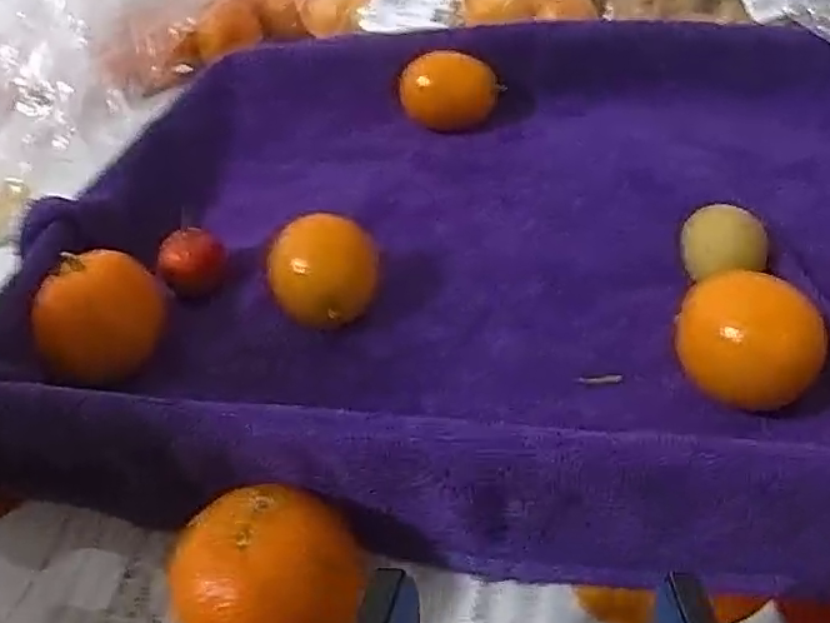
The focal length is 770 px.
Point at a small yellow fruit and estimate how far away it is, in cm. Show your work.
Location: (720, 237)
Endpoints: (681, 247), (765, 232)
Size in pixels = √((765 − 681)² + (247 − 232)²) = 85 px
Real size ≈ 2.3 cm
Distance from the camera = focal length × real size ÷ size in pixels = 770 × 2.3 ÷ 85 = 20.8 cm
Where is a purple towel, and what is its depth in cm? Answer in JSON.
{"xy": [568, 469], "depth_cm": 14.0}
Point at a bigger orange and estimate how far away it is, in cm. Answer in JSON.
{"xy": [263, 571], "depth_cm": 13.8}
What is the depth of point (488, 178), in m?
0.262
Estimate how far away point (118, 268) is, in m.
0.205
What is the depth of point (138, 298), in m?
0.207
